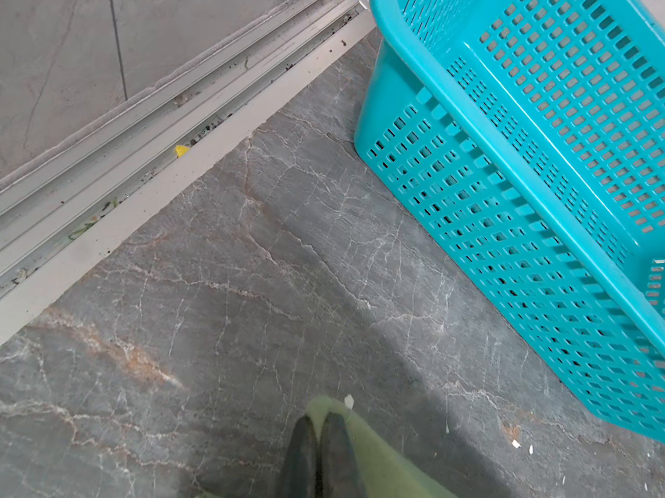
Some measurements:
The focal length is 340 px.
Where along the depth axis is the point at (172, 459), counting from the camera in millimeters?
160 mm
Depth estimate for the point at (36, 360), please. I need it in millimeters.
149 mm
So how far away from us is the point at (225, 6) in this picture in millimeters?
264 mm
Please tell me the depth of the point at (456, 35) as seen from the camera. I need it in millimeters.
322 mm
